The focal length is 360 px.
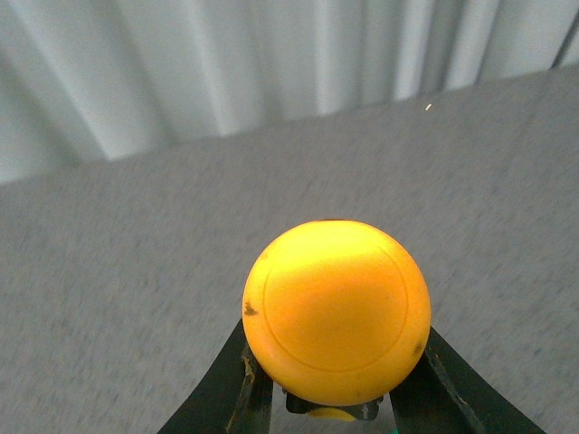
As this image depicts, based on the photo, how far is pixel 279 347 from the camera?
67 mm

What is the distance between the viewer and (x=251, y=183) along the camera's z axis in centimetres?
43.9

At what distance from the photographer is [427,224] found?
37.2 cm

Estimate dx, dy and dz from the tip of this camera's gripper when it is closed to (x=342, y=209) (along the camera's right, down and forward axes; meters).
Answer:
(0.050, -0.036, 0.295)

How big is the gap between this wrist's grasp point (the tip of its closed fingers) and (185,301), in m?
0.27

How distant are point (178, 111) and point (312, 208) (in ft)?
0.75

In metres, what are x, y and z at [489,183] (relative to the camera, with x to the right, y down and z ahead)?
(0.224, -0.043, 0.401)

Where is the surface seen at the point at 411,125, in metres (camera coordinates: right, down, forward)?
(0.165, -0.131, 0.486)

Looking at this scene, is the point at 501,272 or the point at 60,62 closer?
the point at 501,272

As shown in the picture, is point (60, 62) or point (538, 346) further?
point (60, 62)

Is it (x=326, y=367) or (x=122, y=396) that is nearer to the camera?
(x=326, y=367)

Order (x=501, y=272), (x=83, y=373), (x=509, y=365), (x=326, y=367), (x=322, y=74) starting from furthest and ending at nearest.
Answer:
(x=322, y=74) > (x=501, y=272) > (x=83, y=373) > (x=509, y=365) > (x=326, y=367)

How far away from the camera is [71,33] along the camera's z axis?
0.38 m

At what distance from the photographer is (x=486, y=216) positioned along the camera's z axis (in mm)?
371

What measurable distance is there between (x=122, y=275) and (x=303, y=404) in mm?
340

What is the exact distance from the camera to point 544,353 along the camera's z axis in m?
0.28

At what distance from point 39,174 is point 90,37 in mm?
216

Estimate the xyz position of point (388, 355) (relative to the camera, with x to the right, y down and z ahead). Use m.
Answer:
(0.018, 0.024, 0.066)

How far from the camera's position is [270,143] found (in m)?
0.49

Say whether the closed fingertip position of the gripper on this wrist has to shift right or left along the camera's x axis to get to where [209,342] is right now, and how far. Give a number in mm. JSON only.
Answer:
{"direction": "left", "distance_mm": 77}

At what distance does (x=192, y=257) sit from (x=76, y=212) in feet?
0.59

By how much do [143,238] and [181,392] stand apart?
179mm

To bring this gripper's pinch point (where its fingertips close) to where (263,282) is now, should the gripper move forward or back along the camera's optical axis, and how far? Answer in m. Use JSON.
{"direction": "back", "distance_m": 0.030}

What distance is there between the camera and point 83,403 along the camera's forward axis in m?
0.29

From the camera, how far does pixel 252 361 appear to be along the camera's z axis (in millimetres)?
69

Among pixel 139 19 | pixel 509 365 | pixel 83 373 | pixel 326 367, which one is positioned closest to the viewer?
pixel 326 367

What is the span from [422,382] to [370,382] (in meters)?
0.01
